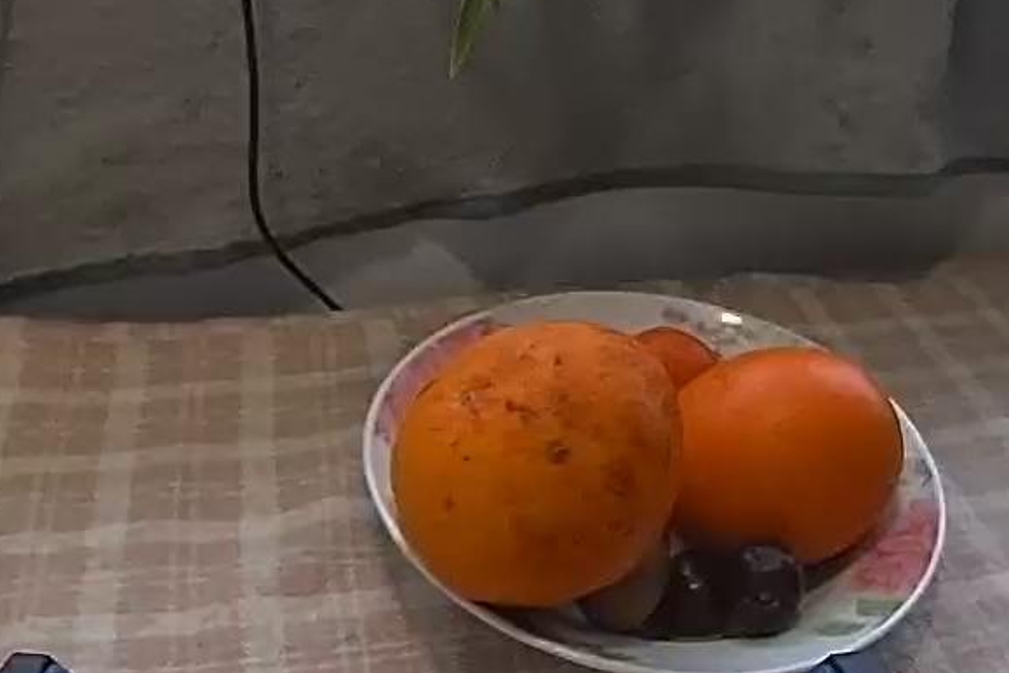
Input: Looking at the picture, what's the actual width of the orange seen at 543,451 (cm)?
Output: 6.7 cm
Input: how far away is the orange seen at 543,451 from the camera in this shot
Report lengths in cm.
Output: 23.6 cm
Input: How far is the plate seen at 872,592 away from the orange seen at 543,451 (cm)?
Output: 11.5 cm
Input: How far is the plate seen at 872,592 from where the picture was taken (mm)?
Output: 278 mm
